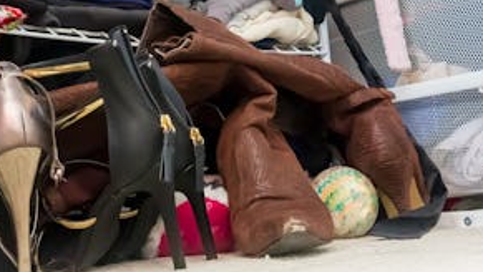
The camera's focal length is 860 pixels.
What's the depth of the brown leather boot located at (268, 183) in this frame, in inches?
31.2 inches.
